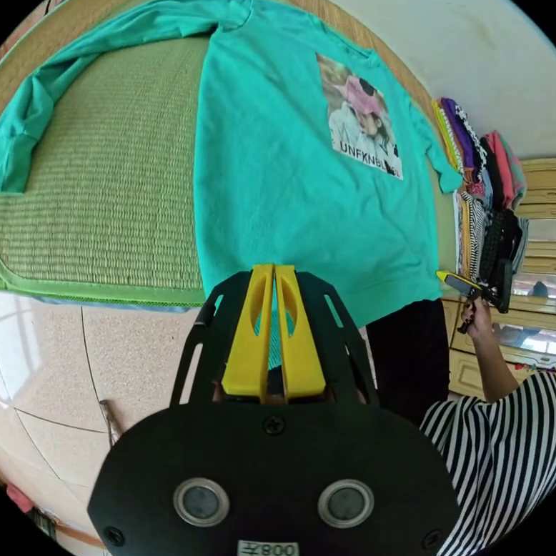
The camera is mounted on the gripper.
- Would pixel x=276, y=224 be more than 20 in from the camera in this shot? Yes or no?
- No.
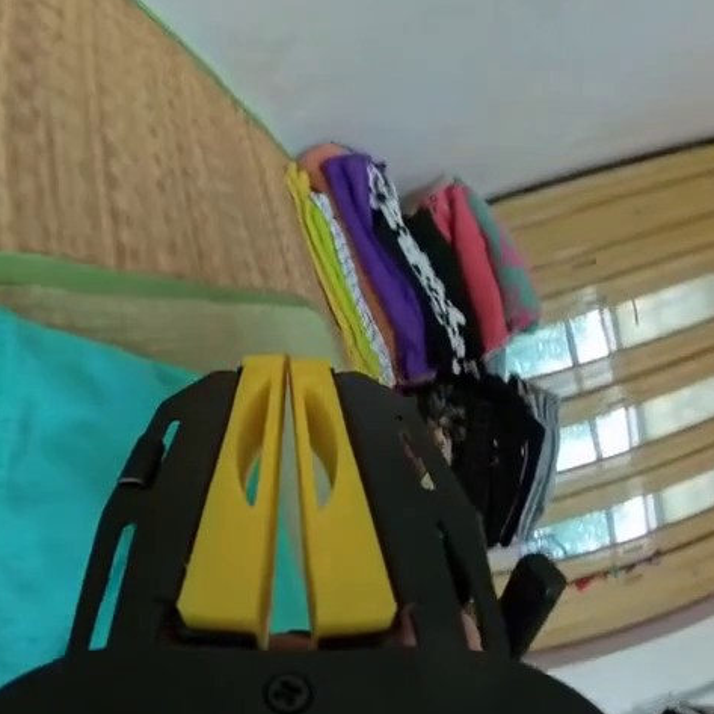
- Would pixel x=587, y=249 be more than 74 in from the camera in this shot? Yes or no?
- No.
